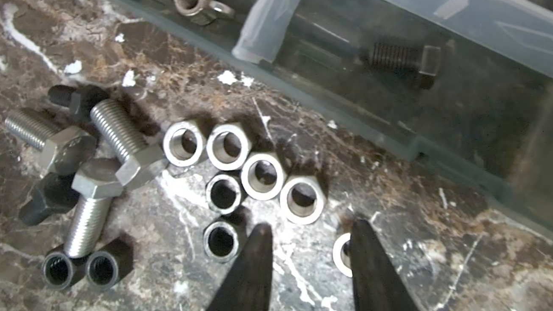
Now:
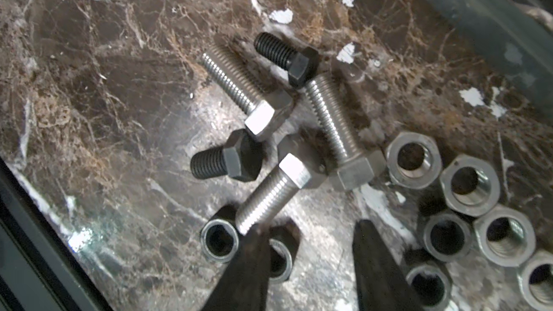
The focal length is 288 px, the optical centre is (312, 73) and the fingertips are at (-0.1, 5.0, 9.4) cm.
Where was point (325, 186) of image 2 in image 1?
[140, 192]
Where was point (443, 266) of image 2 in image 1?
[229, 219]
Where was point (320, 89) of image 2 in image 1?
[100, 115]
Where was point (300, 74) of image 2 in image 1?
[77, 109]
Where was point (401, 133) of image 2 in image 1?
[172, 127]
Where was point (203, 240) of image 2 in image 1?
[46, 276]
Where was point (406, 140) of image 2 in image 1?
[175, 130]
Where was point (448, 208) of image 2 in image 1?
[219, 170]
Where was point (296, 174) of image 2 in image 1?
[87, 189]
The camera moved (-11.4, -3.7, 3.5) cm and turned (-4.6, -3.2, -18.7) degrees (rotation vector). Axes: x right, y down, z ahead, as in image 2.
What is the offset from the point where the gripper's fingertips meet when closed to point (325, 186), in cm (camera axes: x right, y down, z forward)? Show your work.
In image 1: (140, 192)
Lens distortion: small
Without the rotation = (140, 192) rotated by (4.6, 3.2, 18.7) degrees = (141, 108)
Parallax in x = 141 − 325 = -184 px
Pixels from centre = 141 − 312 = -171 px
Depth = (focal length × move right − pixels from centre × move ahead) ÷ parallax = (288 × (-11.4) − (-171) × 3.5) ÷ (-184) = (-3283.2 − (-598.5)) ÷ (-184) = -2684.7 ÷ (-184) = 14.6 cm
Right of the camera ≈ 0.7 cm
Down from the camera ≈ 5.4 cm
From the fingertips = (right, down, depth) − fingertips = (0.7, 5.4, 14.6) − (-0.1, 5.0, 9.4) = (0.8, 0.4, 5.2) cm
Between the fingers? no
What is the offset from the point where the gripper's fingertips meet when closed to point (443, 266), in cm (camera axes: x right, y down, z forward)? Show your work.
In image 1: (229, 219)
Lens distortion: small
Without the rotation = (229, 219) rotated by (4.6, 3.2, 18.7) degrees = (212, 160)
Parallax in x = 212 − 443 = -231 px
Pixels from centre = 212 − 312 = -100 px
Depth = (focal length × move right − pixels from centre × move ahead) ÷ parallax = (288 × (-11.4) − (-100) × 3.5) ÷ (-231) = (-3283.2 − (-350)) ÷ (-231) = -2933.2 ÷ (-231) = 12.7 cm
Right of the camera ≈ 5.8 cm
Down from the camera ≈ 8.0 cm
From the fingertips = (right, down, depth) − fingertips = (5.8, 8.0, 12.7) − (-0.1, 5.0, 9.4) = (5.9, 3.0, 3.3) cm
Between the fingers? no
